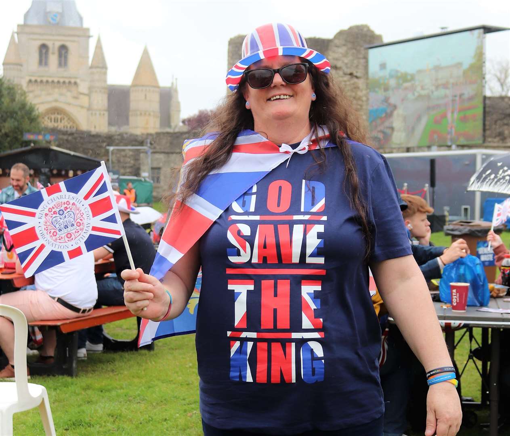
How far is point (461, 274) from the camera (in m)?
3.715
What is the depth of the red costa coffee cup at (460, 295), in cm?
352.3
